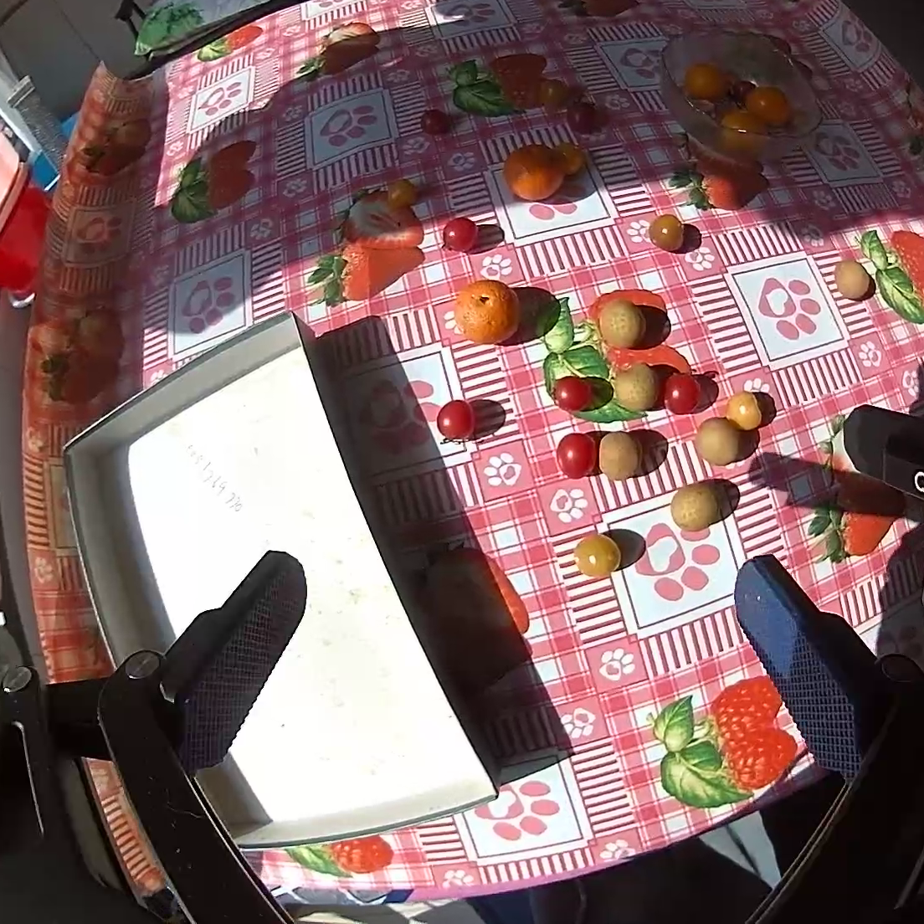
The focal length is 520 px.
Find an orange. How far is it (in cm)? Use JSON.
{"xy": [486, 310], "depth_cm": 27.3}
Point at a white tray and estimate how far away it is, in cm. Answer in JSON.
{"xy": [221, 464], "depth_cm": 28.3}
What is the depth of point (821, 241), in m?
0.309
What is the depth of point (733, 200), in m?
0.318
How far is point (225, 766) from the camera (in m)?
0.235
